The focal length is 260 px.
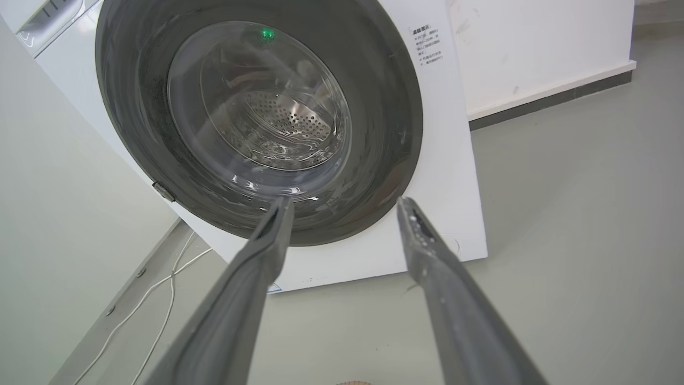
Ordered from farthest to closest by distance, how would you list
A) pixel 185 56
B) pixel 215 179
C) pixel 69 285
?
pixel 69 285, pixel 215 179, pixel 185 56

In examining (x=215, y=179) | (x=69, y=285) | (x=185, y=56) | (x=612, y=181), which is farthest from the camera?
(x=69, y=285)

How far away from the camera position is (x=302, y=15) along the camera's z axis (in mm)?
305

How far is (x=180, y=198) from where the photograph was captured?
52.2cm

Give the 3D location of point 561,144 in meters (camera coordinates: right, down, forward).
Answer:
(0.698, -0.140, 0.803)

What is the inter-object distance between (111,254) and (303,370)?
1078mm

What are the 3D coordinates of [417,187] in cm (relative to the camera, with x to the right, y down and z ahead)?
(14.5, -0.2, 48.7)

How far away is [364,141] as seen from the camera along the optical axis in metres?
0.40

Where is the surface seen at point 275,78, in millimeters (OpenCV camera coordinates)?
(-105, -182, 432)

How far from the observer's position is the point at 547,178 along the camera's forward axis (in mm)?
729

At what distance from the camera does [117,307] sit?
114.1 cm

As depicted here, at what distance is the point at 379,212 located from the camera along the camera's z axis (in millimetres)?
464

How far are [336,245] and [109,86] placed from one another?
1.641 feet

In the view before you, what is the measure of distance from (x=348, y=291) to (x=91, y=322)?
3.789 ft

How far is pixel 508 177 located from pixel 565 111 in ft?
1.28

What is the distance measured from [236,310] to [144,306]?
1350 millimetres

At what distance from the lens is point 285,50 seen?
1.234 feet

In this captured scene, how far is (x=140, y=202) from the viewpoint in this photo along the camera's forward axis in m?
1.26

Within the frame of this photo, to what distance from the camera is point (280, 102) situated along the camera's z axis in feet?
1.53

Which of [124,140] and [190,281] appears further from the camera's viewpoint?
[190,281]

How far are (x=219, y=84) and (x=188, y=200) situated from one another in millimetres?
237

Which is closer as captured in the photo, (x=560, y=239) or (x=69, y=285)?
(x=560, y=239)
